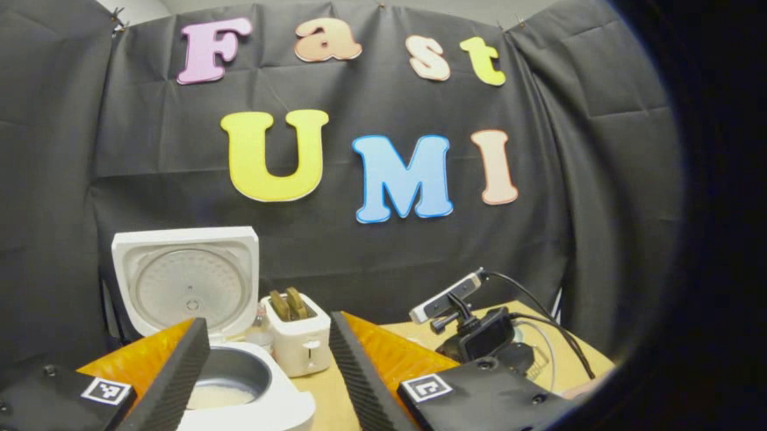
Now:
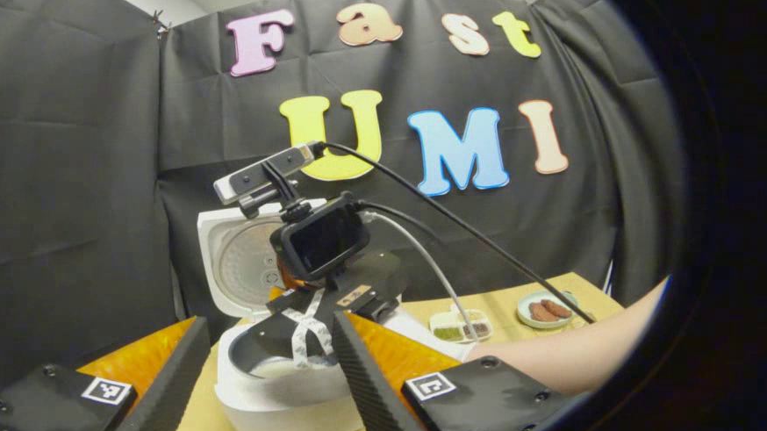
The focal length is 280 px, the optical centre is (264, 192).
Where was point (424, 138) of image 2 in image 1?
[367, 163]
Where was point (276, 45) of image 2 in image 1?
[229, 54]
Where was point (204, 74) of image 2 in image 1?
[150, 79]
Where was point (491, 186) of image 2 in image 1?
[433, 215]
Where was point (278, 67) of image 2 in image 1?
[226, 77]
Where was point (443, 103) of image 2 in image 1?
[392, 127]
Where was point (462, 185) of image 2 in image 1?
[404, 213]
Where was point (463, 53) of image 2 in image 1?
[422, 78]
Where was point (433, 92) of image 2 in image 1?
[383, 116]
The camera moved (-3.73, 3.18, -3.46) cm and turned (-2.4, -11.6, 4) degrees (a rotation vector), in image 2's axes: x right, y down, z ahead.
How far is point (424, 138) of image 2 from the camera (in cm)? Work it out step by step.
In image 1: (367, 163)
Lens distortion: too large to triangulate
Depth by eye ≈ 83.0 cm
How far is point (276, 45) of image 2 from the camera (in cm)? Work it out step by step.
In image 1: (229, 54)
Lens distortion: too large to triangulate
Depth by eye ≈ 98.1 cm
